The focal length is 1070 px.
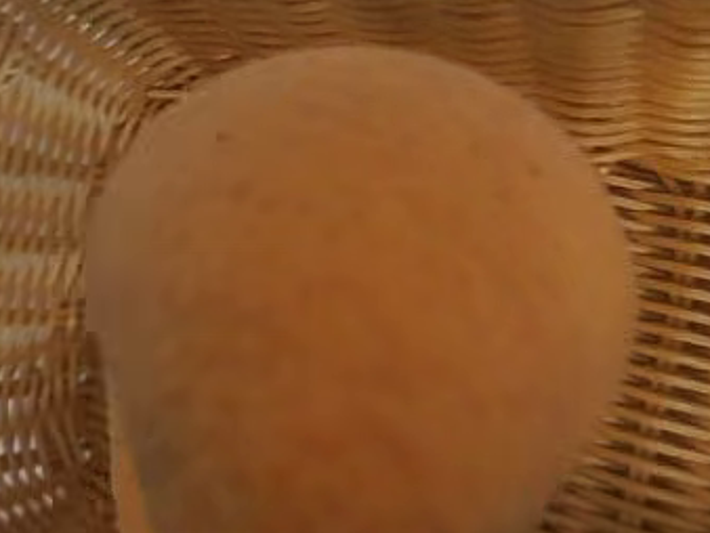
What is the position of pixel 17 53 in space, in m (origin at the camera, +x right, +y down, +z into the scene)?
(-0.087, -0.055, 0.273)

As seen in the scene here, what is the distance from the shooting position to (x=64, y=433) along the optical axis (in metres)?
0.304

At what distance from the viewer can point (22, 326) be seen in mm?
292

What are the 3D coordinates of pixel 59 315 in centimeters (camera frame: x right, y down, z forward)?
(-8.4, 1.4, 30.2)

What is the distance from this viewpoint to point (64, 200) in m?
0.297

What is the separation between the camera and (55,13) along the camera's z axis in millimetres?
275

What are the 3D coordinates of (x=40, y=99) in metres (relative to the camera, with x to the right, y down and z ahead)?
(-0.084, -0.045, 0.284)

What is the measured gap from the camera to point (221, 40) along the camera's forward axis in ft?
0.922

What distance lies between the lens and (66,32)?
0.920ft

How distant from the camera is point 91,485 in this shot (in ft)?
0.989

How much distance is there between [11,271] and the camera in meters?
0.286

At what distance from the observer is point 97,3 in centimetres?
27.5
